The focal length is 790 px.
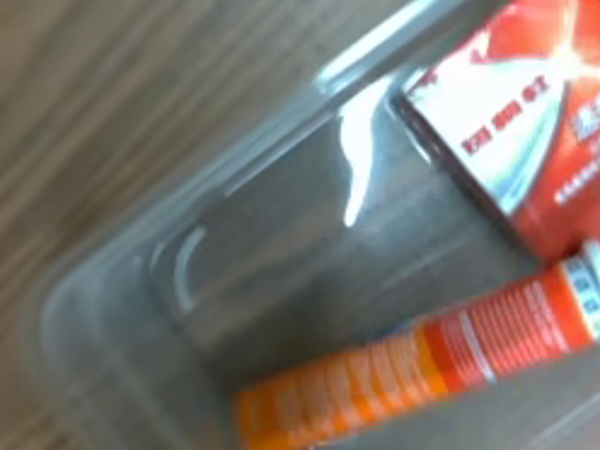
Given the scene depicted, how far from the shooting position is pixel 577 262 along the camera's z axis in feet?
0.818

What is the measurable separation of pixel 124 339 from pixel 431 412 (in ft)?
0.392

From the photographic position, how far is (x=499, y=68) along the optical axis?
25.3cm

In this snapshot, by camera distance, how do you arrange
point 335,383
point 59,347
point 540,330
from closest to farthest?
1. point 59,347
2. point 540,330
3. point 335,383

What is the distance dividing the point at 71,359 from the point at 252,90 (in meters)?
0.127

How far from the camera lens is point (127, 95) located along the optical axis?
0.292m

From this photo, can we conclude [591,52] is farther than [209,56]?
No

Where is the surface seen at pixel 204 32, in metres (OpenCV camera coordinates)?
(-0.035, -0.071, 0.289)

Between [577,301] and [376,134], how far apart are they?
9.5 cm

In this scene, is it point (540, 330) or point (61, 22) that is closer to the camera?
point (540, 330)

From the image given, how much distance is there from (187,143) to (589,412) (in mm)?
186

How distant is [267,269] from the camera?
0.298 metres

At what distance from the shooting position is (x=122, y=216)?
29.7cm

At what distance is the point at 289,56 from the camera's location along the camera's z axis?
0.950 feet

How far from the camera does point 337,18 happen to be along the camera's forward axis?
28.8 centimetres

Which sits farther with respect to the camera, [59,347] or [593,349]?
[593,349]

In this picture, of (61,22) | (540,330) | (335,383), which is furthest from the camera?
(61,22)

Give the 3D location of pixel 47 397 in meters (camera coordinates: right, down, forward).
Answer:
(-0.096, 0.066, 0.305)

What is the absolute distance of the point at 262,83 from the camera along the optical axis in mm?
291

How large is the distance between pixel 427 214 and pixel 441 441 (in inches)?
3.51

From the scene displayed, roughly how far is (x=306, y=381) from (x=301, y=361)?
0.027m

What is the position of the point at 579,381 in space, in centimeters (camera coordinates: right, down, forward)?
(10.9, 6.1, 30.1)

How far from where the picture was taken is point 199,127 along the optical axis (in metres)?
0.293
